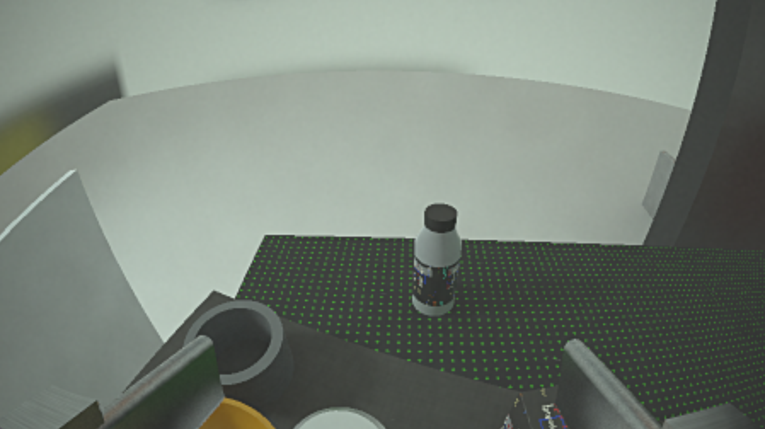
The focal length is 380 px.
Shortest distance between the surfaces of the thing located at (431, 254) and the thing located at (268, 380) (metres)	0.140m
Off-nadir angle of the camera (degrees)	57°
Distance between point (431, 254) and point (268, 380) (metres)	0.184m
